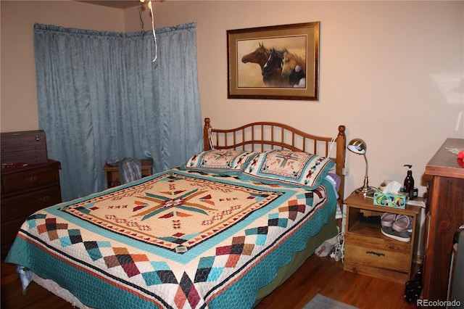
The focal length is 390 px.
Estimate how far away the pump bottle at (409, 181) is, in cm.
306.1
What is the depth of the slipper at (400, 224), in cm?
299.6
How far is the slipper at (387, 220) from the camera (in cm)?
306.2
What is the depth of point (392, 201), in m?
2.92
